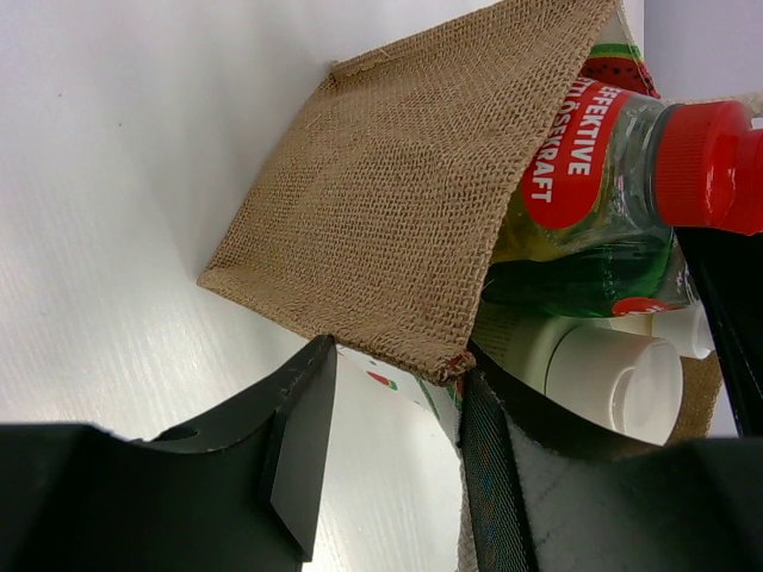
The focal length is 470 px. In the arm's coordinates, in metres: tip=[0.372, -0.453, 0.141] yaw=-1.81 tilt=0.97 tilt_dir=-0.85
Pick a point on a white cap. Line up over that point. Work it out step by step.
White cap: at (615, 378)
Where the gripper would land: (251, 304)
Offset right in the picture ≈ 0.070 m
Offset up in the picture ≈ -0.015 m
Picture right, in the arm's axes = (cos(yaw), sin(yaw)) = (cos(-1.81), sin(-1.81)) = (-0.237, -0.972)
Picture up, in the arm's axes = (-sin(yaw), cos(yaw)) = (0.972, -0.237)
Move = offset right · picture right + offset up · picture up = 0.070 · (-0.237, -0.972) + (-0.015) · (0.972, -0.237) = (-0.031, -0.064) m
Target = tip + move = (0.372, -0.453) + (-0.031, -0.064) = (0.341, -0.517) m
Length of the move = √((-0.031)² + (-0.064)²) = 0.071 m
Lined up to begin with (within 0.02 m)? 0.071 ≥ 0.02, so no
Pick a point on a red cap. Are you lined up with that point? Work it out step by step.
Red cap: at (711, 151)
Where the gripper would land: (251, 304)
Offset right in the picture ≈ 0.031 m
Offset up in the picture ≈ 0.054 m
Picture right, in the arm's axes = (cos(yaw), sin(yaw)) = (cos(-1.81), sin(-1.81)) = (-0.237, -0.972)
Picture up, in the arm's axes = (-sin(yaw), cos(yaw)) = (0.972, -0.237)
Move = offset right · picture right + offset up · picture up = 0.031 · (-0.237, -0.972) + 0.054 · (0.972, -0.237) = (0.045, -0.043) m
Target = tip + move = (0.372, -0.453) + (0.045, -0.043) = (0.417, -0.496) m
Length of the move = √(0.045² + (-0.043)²) = 0.062 m
Lined up (within 0.02 m)? 0.062 ≥ 0.02, so no
